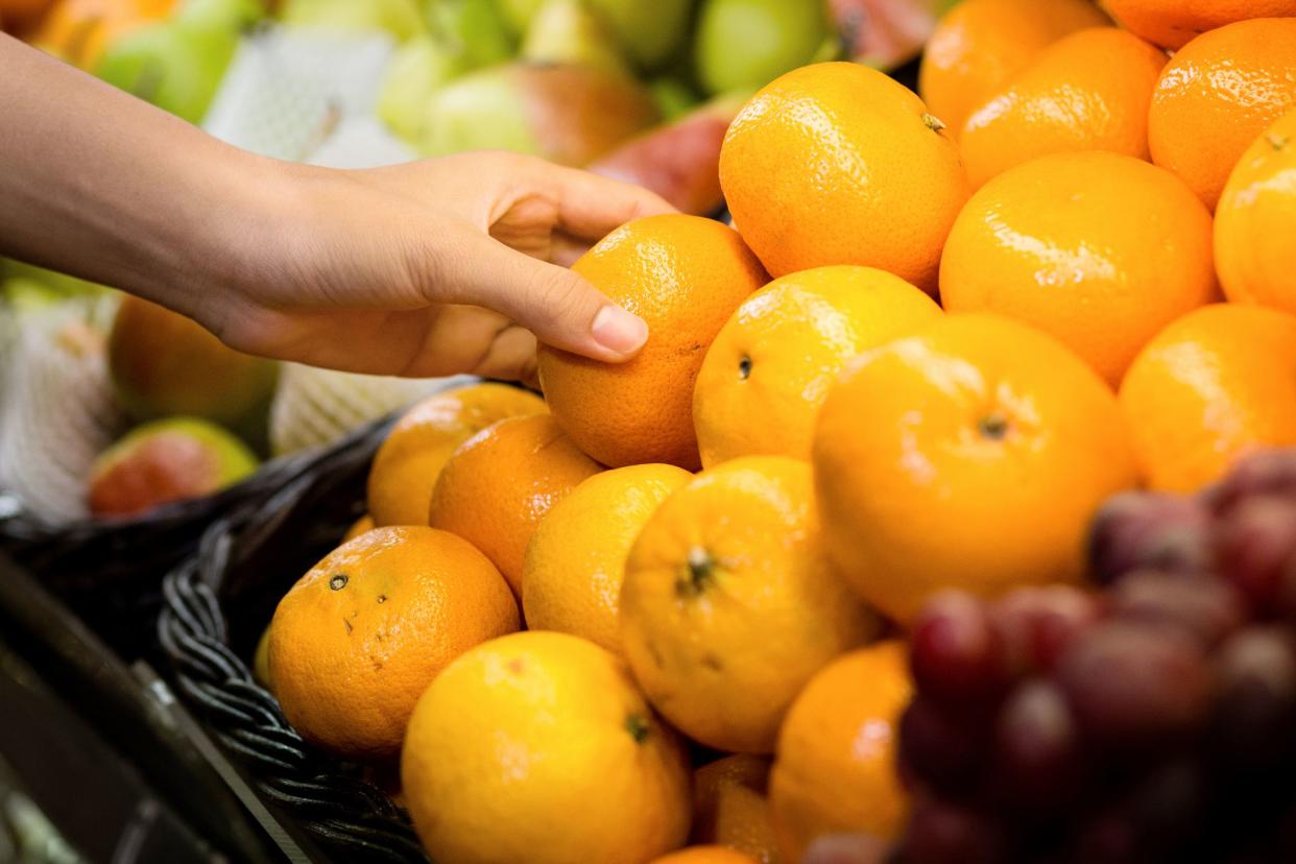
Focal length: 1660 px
(1) Is the yellow orange located at (964,462) small enough across to fit a 0.2 metres opening? (yes/no)
Solution: yes
